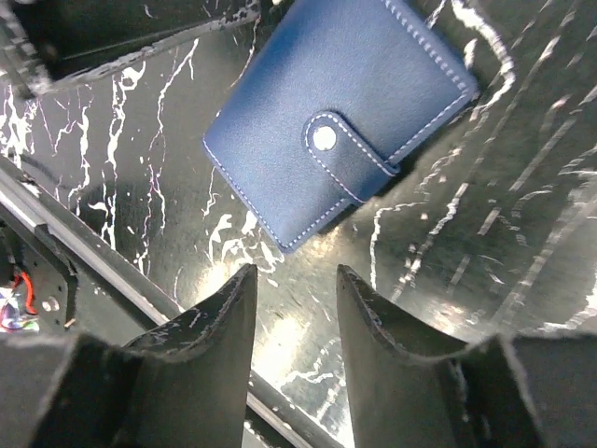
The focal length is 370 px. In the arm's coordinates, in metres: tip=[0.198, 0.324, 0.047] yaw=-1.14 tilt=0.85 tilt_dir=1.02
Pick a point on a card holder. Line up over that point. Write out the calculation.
Card holder: at (351, 83)
Where the gripper would land: (338, 254)
Offset right in the image ~ 0.015 m
Offset up in the image ~ 0.075 m
Image right, in the arm's axes = (cos(yaw), sin(yaw)) = (cos(-1.14), sin(-1.14)) = (0.418, -0.909)
Image up, in the arm's axes = (-sin(yaw), cos(yaw)) = (0.909, 0.418)
Move = offset right * image right + offset up * image up = 0.015 * (0.418, -0.909) + 0.075 * (0.909, 0.418) = (0.074, 0.018) m
Target = tip + move = (0.198, 0.324) + (0.074, 0.018) = (0.272, 0.342) m
Distance to move = sqrt(0.074**2 + 0.018**2) = 0.076 m
Lined up before the move (within 0.02 m)? 0.076 >= 0.02, so no
